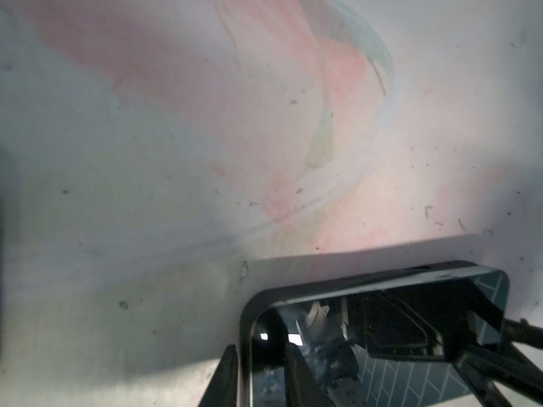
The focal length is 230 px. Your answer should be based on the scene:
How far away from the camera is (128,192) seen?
8.0 cm

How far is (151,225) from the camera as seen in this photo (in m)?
0.083

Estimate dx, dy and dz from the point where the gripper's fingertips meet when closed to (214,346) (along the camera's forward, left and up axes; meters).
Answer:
(0.003, 0.019, 0.001)

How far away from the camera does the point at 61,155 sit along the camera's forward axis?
2.87 inches

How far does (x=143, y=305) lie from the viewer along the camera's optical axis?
0.271 ft

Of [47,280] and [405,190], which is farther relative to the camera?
[405,190]

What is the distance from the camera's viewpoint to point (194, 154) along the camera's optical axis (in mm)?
88

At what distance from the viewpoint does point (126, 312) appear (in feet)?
0.265

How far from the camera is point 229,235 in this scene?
0.093 metres

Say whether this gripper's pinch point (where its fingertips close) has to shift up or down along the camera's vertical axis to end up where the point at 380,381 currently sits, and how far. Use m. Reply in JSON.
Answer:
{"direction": "down", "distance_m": 0.023}

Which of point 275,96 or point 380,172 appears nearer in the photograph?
point 275,96

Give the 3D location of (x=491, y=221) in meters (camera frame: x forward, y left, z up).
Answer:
(0.152, -0.138, -0.011)

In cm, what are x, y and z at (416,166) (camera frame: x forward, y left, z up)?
(12.7, -7.6, 1.8)

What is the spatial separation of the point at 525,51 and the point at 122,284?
0.795 ft

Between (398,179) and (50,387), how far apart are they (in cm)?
17.0

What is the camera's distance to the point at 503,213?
155mm

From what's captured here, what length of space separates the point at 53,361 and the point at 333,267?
4.62 inches

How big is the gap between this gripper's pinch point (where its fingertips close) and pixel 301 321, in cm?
2.2

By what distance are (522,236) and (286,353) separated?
7.35 inches

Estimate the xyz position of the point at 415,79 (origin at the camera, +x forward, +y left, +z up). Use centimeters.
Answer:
(12.4, -7.2, 5.7)

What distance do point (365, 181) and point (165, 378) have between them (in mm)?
121

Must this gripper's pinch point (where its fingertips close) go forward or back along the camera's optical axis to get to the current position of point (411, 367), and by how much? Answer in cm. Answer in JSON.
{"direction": "forward", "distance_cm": 2.4}

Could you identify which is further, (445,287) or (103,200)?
(445,287)

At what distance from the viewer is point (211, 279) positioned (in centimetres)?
9.1

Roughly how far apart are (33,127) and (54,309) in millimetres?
57

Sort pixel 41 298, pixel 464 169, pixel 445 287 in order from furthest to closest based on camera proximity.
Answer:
pixel 464 169
pixel 445 287
pixel 41 298

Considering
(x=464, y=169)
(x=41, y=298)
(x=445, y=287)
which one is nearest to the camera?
(x=41, y=298)
